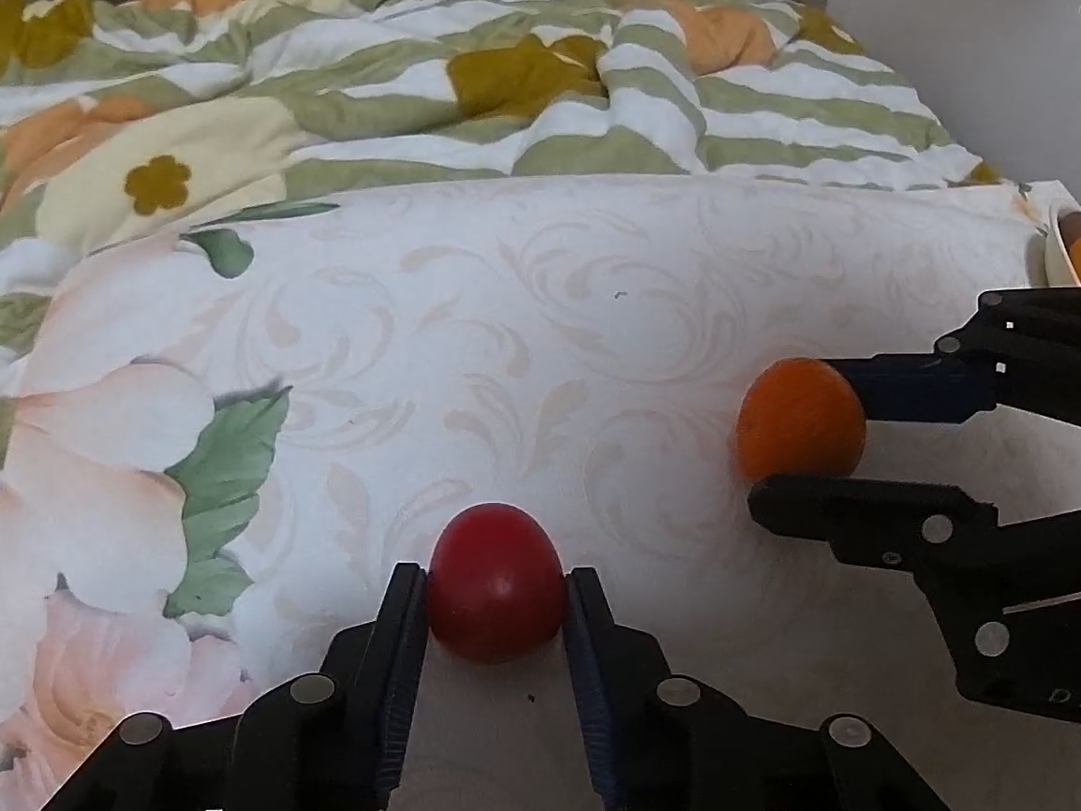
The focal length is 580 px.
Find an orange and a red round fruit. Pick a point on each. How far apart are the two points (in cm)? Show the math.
Orange: pixel (799, 422), depth ~ 12.3 cm
Red round fruit: pixel (497, 596), depth ~ 10.7 cm
Offset in the image plane ~ 7.8 cm
Depth offset = 12.3 - 10.7 = 1.6 cm
Straight-line distance = sqrt(offset in the image plane**2 + depth offset**2) = sqrt(7.8**2 + 1.6**2) = 8.0 cm
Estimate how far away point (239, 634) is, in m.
0.126
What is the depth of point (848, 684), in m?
0.123
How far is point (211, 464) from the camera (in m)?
0.145
